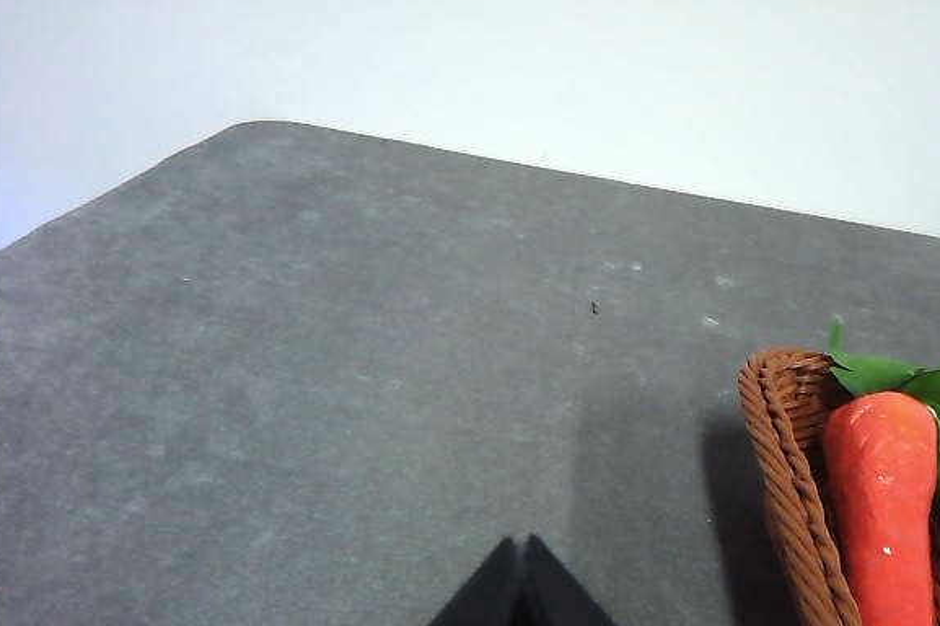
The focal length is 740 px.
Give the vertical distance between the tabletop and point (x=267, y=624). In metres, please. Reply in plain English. Measured up from the tabletop, point (x=267, y=624) is at 0.00 meters.
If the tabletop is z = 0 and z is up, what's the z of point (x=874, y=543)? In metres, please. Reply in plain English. Relative to the tabletop, the height of point (x=874, y=543) is 0.05 meters.
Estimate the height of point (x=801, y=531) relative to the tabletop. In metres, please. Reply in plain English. Point (x=801, y=531) is 0.06 meters above the tabletop.
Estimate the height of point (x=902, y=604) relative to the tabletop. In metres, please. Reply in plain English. Measured up from the tabletop, point (x=902, y=604) is at 0.04 meters.
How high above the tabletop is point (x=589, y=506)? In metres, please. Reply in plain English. Point (x=589, y=506) is 0.00 meters above the tabletop.
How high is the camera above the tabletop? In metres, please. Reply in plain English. The lens's height over the tabletop is 0.22 meters.
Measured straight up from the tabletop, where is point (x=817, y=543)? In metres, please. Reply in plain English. Relative to the tabletop, the height of point (x=817, y=543) is 0.06 meters.
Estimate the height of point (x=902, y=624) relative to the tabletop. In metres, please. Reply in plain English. Point (x=902, y=624) is 0.04 meters above the tabletop.
